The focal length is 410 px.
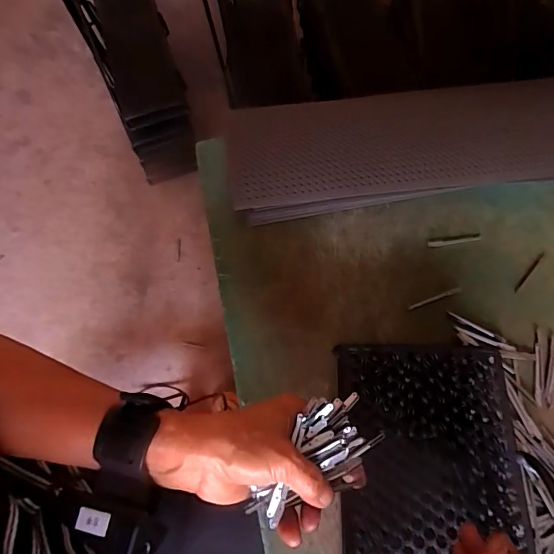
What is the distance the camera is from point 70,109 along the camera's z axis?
1.29 meters

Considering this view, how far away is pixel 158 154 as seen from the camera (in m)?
1.04

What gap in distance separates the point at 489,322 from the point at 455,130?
256 mm

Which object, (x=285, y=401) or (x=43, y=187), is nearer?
(x=285, y=401)

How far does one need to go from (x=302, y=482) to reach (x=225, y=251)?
0.27 meters

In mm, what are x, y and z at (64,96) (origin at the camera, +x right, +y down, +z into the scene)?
(-639, -552, 1303)

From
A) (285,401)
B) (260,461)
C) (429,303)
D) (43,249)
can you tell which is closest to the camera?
(260,461)

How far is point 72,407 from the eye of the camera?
295 millimetres

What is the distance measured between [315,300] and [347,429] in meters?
0.17

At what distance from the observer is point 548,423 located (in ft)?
1.30

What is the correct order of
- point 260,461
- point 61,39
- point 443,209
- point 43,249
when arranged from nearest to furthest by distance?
point 260,461 < point 443,209 < point 43,249 < point 61,39

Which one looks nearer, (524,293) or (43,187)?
(524,293)

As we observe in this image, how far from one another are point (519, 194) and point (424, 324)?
0.22 metres

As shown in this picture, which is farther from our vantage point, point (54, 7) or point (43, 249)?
point (54, 7)

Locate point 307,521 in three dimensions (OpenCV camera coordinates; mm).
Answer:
(22, 167, 287)

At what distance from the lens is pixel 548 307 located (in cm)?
44.4

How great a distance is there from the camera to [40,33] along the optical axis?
53.22 inches

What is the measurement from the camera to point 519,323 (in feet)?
1.43

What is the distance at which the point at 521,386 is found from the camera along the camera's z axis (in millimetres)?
410

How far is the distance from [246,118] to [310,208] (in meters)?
0.15

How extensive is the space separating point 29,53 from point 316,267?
1.38 meters

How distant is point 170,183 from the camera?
1.17m

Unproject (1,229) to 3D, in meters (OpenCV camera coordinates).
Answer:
(-0.699, -0.125, 1.125)
